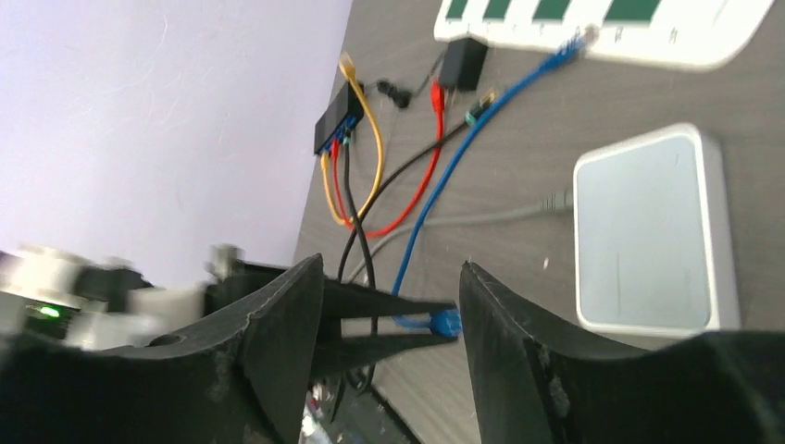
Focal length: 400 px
Question: pos of the white switch relative to cam, x right, y down, z forward, in cm
Answer: [13.2, 0.5, 20.2]

Question: Give the 3D coordinates of the held plug relative to the camera origin, in cm, with the axis convention x right, y down, z forward.
Answer: [2.8, 5.4, 21.7]

